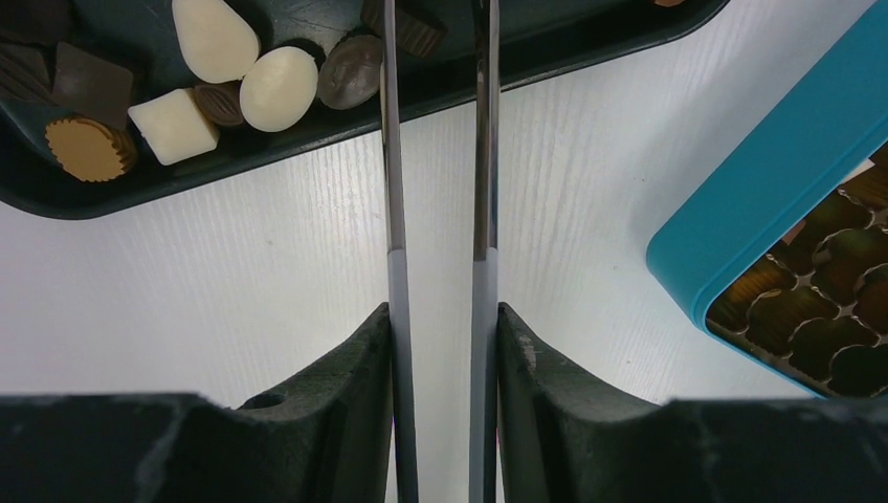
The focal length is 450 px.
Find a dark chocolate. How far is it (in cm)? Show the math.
Pixel: (26, 84)
Endpoints: (26, 46), (26, 101)
Apparent size = 101 - 46 = 55 px
Actual size ≈ 2.2 cm
Distance from the camera = focal length × actual size / apparent size = 450 × 2.2 / 55 = 18.0 cm
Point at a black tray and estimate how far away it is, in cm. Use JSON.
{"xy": [565, 36], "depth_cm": 19.9}
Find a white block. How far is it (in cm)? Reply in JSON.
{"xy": [180, 133], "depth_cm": 19.5}
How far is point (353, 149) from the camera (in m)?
0.226
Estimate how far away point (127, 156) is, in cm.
20.3
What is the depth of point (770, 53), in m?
0.219
